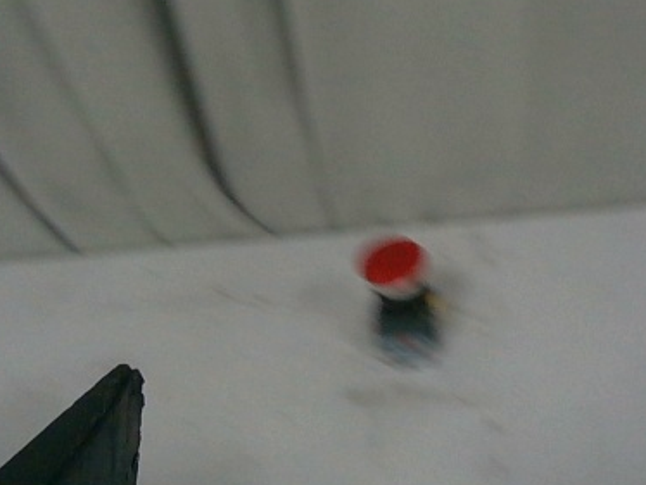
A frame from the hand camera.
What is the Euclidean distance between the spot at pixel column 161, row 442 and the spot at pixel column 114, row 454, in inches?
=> approx 12.9 in
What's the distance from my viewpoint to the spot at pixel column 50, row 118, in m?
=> I'd say 0.459 m.
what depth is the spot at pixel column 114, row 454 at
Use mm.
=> 90 mm, roughly.
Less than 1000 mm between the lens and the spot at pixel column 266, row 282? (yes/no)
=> Yes.
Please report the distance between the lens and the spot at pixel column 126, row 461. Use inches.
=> Somewhere near 3.7 in.
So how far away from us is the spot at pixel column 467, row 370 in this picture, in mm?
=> Maybe 394 mm.
